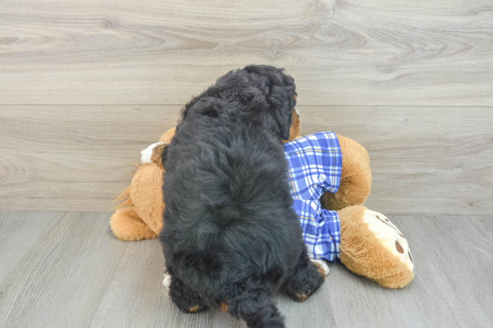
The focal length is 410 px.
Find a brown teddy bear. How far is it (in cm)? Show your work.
Location: (356, 221)
Opposite edges: (125, 191), (404, 239)
Apparent span = sqrt((404 - 125)**2 + (239 - 191)**2) = 283 px
Physical span ~ 37.0 cm
Distance from the camera = focal length * physical span / apparent span = 410 * 37.0 / 283 = 53.6 cm
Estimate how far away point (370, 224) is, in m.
0.496
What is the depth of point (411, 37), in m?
0.558
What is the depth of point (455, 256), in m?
0.550
